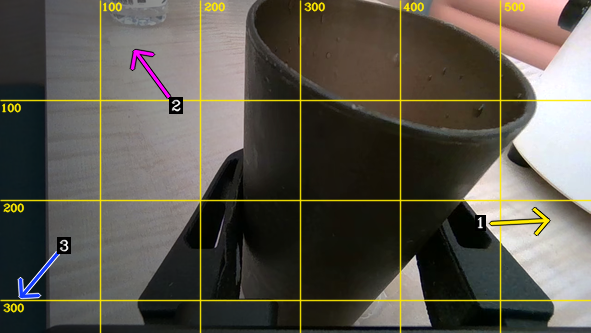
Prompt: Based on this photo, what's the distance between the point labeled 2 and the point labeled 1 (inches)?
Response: ~16.0 in.

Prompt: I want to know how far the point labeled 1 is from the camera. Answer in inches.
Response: ~8.5 in.

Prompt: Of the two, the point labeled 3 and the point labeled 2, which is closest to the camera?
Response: The point labeled 2.

